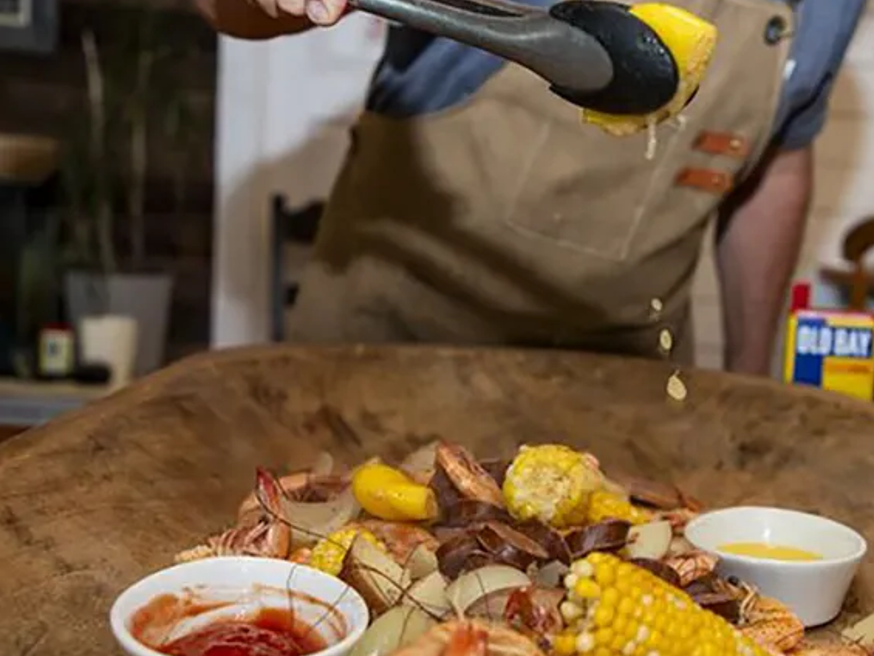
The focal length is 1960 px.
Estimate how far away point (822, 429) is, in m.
0.92
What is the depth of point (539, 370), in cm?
100.9
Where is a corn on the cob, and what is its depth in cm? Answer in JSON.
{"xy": [672, 649], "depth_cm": 65.9}
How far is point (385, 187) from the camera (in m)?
1.05
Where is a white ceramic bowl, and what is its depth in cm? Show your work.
Location: (246, 597)
Edge pixels: (113, 632), (367, 610)
Apparent span = √((367 - 113)² + (632 - 610)²) = 255 px
Real span ≈ 9.0 cm
Depth = focal length · real span / apparent span = 1960 · 9.0 / 255 = 69.2 cm
